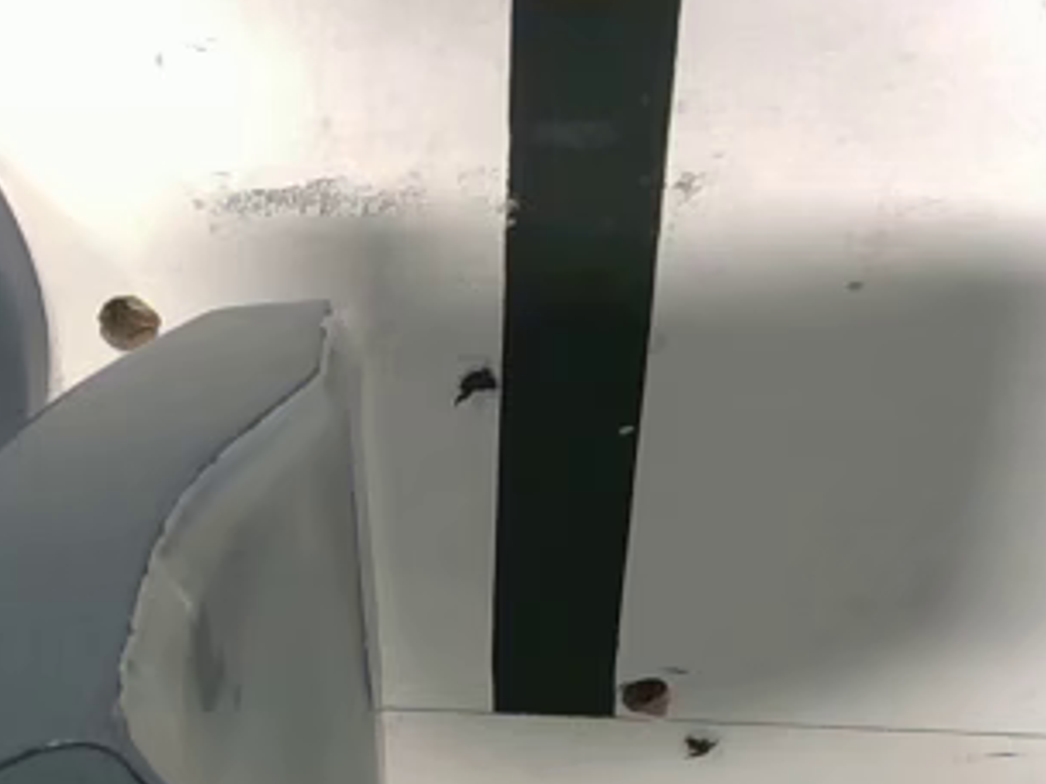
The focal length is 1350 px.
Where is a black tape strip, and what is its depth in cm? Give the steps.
Location: (600, 197)
Endpoints: (506, 204), (661, 208)
Size in pixels = √((661 − 506)² + (208 − 204)²) = 155 px
Physical size ≈ 2.0 cm
Depth = focal length × physical size / size in pixels = 1350 × 2.0 / 155 = 17.4 cm
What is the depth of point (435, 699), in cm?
22.8
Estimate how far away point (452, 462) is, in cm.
20.0
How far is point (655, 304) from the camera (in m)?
0.18
